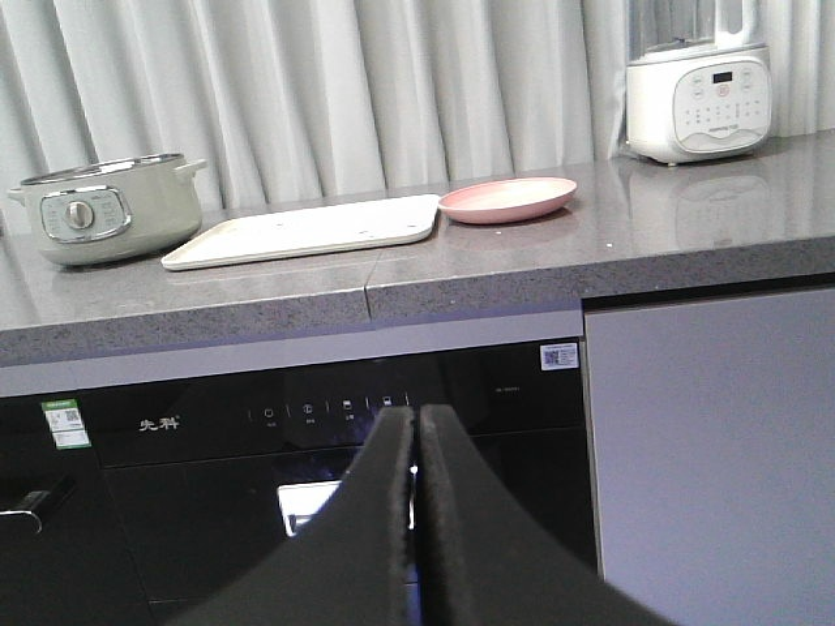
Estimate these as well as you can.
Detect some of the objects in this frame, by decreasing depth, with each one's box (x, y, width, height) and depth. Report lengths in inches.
1. white curtain: [0, 0, 835, 210]; 49.3 in
2. pink plate: [438, 177, 139, 47]; 38.6 in
3. white rice cooker: [8, 154, 198, 112]; 36.3 in
4. black built-in appliance: [0, 339, 596, 287]; 32.3 in

